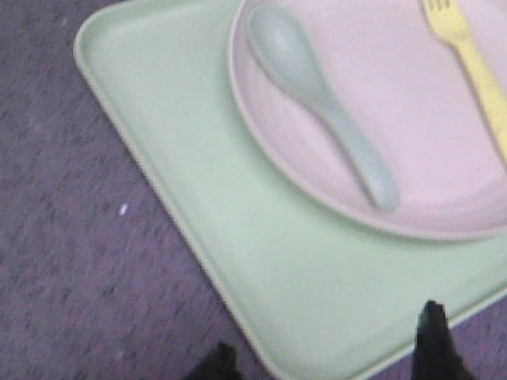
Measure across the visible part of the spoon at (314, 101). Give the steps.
Actual size ≈ 14.1 cm
Edge pixels: (257, 5), (378, 208)
Apparent size = √((378 - 257)² + (208 - 5)²) = 236 px
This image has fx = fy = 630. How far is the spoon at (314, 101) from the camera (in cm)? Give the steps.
Distance = focal length × actual size / apparent size = 630 × 14.1 / 236 = 37.6 cm
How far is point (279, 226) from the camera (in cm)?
34.5
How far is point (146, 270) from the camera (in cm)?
32.4
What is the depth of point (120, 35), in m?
0.37
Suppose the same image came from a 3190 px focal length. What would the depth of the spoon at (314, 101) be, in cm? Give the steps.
Distance = focal length × actual size / apparent size = 3190 × 14.1 / 236 = 190.6 cm
